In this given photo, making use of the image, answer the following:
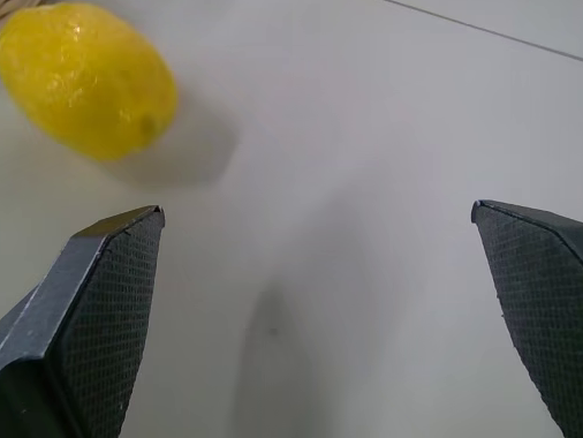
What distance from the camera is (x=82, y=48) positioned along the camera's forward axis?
13.8cm

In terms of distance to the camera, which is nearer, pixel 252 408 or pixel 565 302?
pixel 565 302

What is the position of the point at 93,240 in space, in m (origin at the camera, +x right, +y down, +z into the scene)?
(-0.032, 0.003, 0.072)

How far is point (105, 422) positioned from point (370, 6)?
23.8 centimetres

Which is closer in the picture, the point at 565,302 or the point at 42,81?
the point at 565,302

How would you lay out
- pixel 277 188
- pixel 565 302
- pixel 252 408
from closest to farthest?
pixel 565 302 < pixel 252 408 < pixel 277 188

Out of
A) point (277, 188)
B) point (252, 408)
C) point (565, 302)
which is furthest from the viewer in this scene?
point (277, 188)

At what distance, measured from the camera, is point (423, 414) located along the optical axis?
0.389 feet

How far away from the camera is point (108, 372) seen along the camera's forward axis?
69 mm

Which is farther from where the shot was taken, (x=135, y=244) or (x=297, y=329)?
(x=297, y=329)

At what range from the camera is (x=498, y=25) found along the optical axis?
0.238 m

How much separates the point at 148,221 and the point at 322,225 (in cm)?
7.3

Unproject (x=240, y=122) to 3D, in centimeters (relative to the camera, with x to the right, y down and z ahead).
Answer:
(-2.1, -3.9, 18.1)

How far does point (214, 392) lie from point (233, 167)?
7.9 cm

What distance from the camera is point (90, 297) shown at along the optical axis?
6.4 cm

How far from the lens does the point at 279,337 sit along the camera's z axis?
130mm

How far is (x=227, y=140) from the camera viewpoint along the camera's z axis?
0.574 feet

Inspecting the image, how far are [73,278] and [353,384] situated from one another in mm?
84

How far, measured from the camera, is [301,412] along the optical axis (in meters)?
0.119

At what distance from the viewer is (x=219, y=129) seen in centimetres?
17.8

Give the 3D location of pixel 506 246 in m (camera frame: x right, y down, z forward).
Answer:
(0.042, 0.005, 0.091)

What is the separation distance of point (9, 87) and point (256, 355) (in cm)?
11.9

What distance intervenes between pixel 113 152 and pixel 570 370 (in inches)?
5.40
